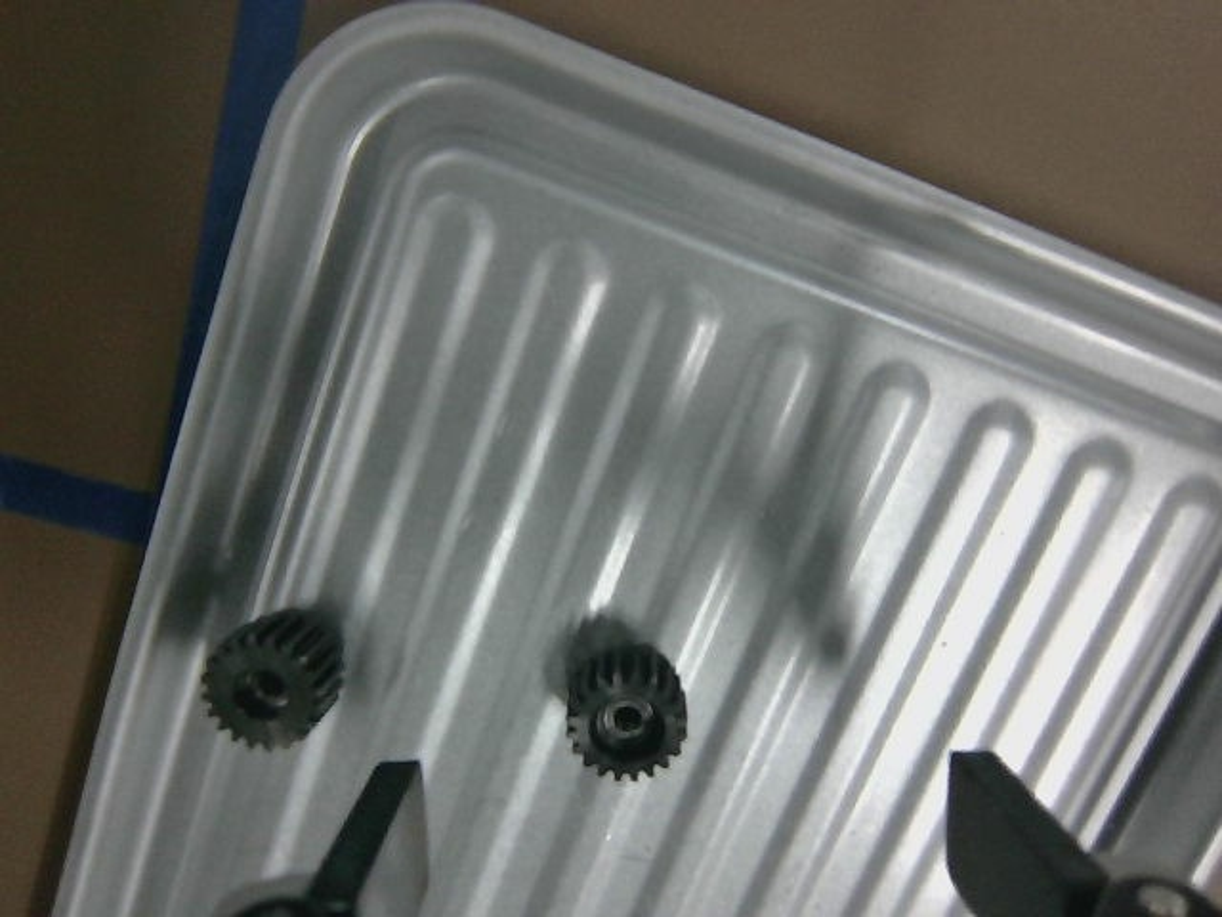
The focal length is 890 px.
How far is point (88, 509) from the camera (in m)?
0.160
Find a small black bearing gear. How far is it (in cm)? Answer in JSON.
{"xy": [273, 677], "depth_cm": 15.4}
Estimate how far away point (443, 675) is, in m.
0.168
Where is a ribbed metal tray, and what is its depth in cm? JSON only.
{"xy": [575, 342], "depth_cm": 15.5}
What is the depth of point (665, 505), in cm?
16.2
